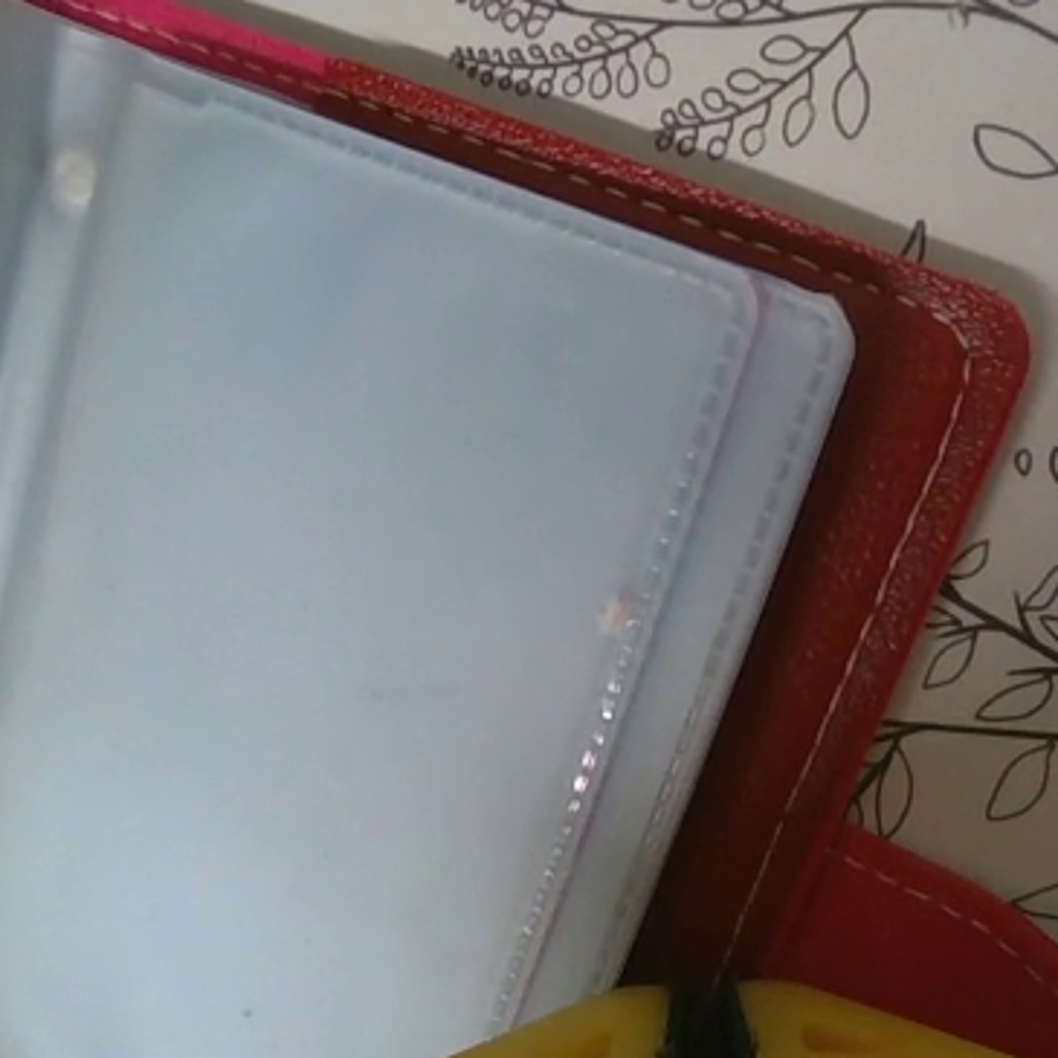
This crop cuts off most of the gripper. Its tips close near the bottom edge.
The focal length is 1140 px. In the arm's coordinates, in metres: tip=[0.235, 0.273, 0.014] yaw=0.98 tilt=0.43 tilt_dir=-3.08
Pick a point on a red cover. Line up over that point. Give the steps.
Red cover: at (778, 891)
Spot straight below the gripper: (707, 1033)
Offset right in the picture: about 0.006 m
Offset up in the picture: about 0.012 m
Picture right, in the arm's axes = (cos(yaw), sin(yaw)) = (cos(0.98), sin(0.98)) = (0.557, 0.830)
Picture up, in the arm's axes = (-sin(yaw), cos(yaw)) = (-0.830, 0.557)
Move = offset right * picture right + offset up * picture up = 0.006 * (0.557, 0.830) + 0.012 * (-0.830, 0.557) = (-0.007, 0.012) m
New position = tip + move = (0.235, 0.273) + (-0.007, 0.012) = (0.228, 0.285) m
Distance to move = sqrt((-0.007)^2 + 0.012^2) = 0.014 m
Lined up before the move (within 0.02 m)? 0.014 < 0.02, so yes
